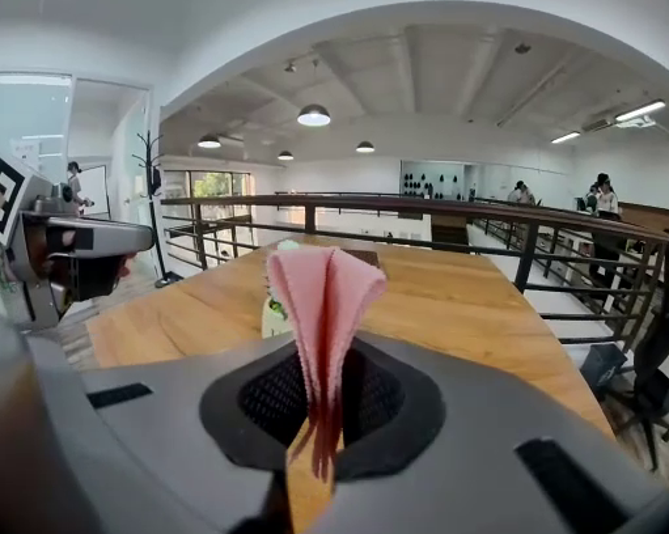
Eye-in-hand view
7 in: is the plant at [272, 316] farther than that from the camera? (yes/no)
yes

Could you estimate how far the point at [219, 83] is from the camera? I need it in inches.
45.0 in

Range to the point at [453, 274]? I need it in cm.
61.8 cm

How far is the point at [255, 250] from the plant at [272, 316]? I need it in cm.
54.2 cm

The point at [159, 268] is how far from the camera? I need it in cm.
181.8 cm

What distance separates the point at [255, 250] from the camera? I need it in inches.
31.3 in

